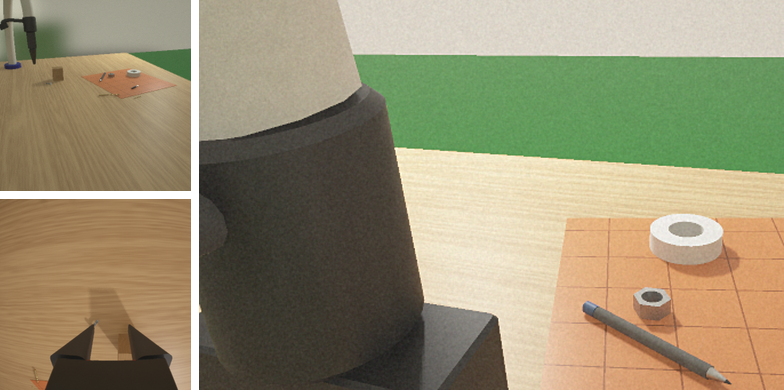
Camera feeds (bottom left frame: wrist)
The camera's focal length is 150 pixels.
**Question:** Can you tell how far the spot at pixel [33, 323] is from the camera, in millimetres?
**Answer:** 301

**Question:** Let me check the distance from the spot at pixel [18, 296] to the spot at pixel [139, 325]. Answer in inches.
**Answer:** 10.1

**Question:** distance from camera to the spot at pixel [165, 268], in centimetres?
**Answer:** 21.9

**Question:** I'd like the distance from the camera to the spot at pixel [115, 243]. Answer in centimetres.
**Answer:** 21.8

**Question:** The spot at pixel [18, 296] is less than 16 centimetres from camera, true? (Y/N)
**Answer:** N

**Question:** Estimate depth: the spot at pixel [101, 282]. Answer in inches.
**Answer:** 9.7

